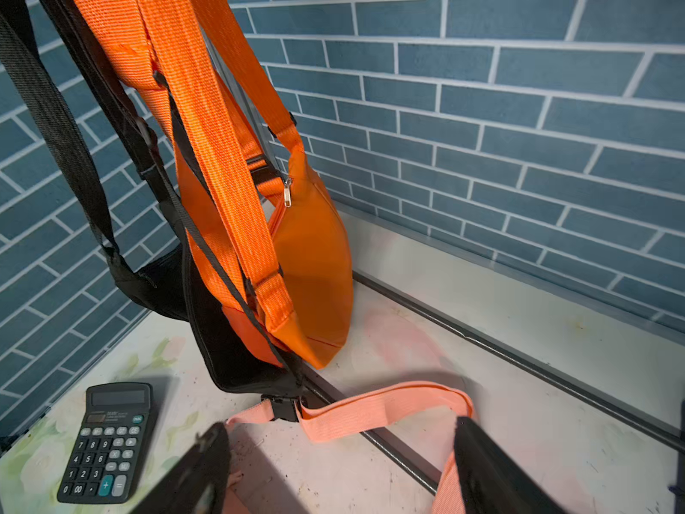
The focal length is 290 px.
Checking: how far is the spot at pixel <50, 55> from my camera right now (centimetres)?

39.2

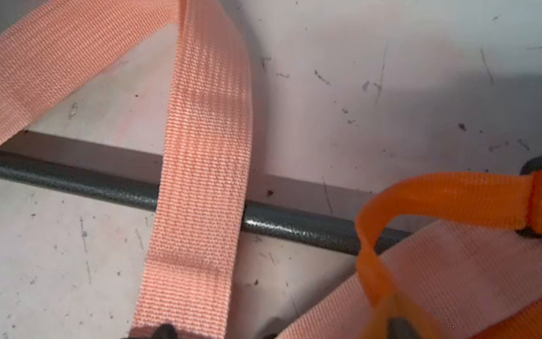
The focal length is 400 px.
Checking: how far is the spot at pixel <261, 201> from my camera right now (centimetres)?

19.5

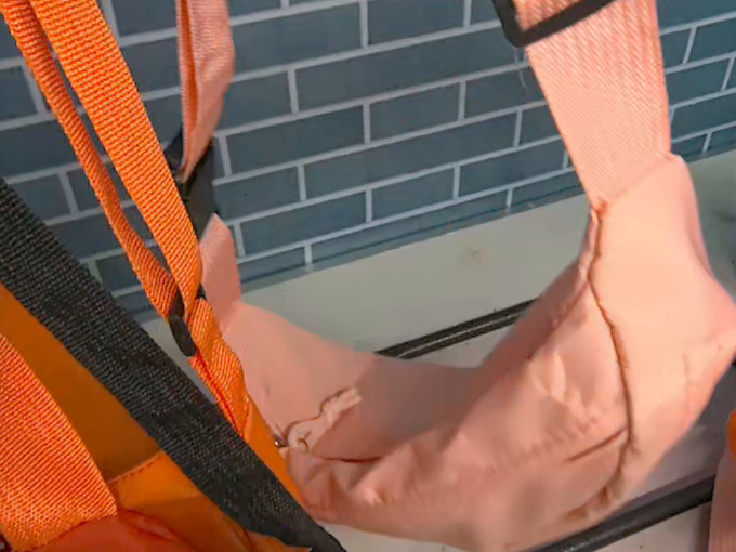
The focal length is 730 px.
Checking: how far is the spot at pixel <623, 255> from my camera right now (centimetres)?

22.2

